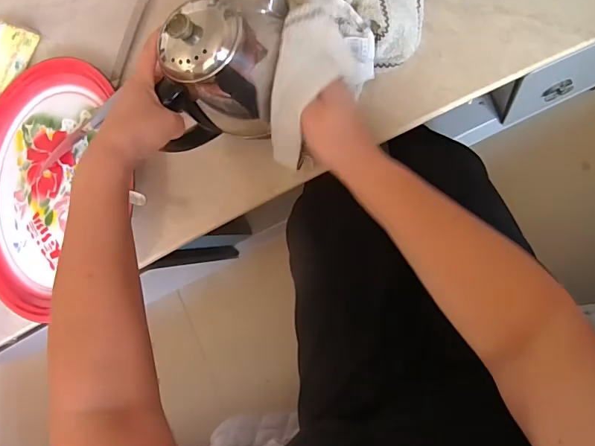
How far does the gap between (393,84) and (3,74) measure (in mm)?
604

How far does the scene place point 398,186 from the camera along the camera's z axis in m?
0.37

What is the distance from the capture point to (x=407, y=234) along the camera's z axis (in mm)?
376

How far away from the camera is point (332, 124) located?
384 mm

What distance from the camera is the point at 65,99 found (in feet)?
2.01

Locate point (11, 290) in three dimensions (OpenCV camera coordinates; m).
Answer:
(-0.458, 0.102, 0.627)

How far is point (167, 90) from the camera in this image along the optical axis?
1.305 ft

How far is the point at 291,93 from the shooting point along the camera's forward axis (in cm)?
39.3

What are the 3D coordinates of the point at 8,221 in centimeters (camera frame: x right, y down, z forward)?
(-48.0, -0.9, 65.5)

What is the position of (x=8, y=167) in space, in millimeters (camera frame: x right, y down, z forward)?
(-480, -102, 654)

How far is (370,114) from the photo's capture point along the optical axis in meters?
0.48

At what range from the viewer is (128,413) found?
0.26m

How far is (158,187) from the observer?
0.59 m
